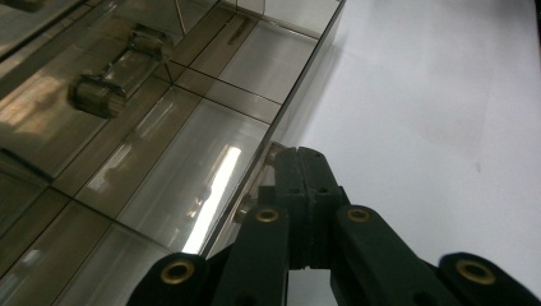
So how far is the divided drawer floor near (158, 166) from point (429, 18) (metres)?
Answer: Approximately 0.211 metres
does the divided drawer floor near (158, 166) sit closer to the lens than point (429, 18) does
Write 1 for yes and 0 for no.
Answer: 1
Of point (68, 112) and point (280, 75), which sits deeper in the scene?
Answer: Point (280, 75)
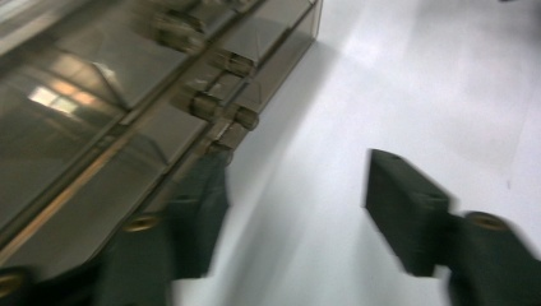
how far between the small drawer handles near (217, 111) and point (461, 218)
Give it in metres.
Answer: Approximately 0.083 metres
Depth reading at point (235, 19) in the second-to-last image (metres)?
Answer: Approximately 0.177 metres
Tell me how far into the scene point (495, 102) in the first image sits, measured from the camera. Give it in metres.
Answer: Approximately 0.165 metres
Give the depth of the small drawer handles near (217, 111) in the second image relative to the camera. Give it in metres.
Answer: Approximately 0.106 metres
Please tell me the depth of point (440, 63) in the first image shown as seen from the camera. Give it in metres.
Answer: Approximately 0.178 metres
